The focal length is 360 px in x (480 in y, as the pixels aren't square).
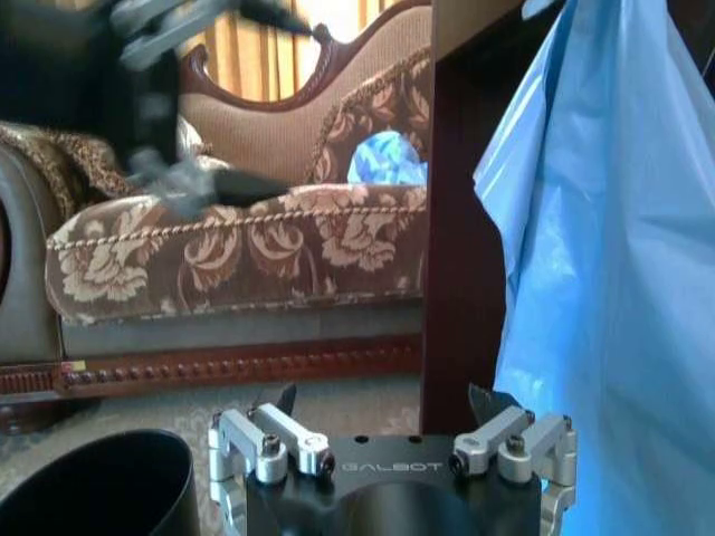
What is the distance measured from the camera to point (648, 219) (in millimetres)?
170

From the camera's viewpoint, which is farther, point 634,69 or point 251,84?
point 251,84

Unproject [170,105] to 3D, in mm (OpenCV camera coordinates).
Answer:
(-117, -78, 221)

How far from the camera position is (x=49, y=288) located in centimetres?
84.3

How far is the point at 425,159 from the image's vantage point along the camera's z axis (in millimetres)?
1515

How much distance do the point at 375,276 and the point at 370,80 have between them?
0.887 metres

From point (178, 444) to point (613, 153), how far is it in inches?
23.32

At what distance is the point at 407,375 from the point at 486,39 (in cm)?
86.6

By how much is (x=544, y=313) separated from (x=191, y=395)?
1080 millimetres

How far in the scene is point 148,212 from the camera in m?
0.874

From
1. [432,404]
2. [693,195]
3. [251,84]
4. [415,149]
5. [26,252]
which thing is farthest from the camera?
[251,84]

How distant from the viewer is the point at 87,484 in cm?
52.2

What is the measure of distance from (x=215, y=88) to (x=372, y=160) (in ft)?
3.005

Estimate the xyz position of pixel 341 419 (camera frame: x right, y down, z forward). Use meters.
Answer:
(-0.055, 0.303, 1.016)

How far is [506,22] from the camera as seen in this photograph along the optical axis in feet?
1.293

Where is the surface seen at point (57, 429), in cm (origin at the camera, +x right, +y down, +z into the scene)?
(-83.1, 31.7, 98.6)

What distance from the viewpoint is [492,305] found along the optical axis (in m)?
0.638

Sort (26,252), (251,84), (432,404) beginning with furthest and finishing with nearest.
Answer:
(251,84) → (26,252) → (432,404)

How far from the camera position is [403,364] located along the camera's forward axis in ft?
3.491

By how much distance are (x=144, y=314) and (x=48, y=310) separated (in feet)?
0.879

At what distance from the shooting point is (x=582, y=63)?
9.15 inches

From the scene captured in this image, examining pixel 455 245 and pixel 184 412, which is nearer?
pixel 455 245

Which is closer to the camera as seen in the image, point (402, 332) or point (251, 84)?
point (402, 332)
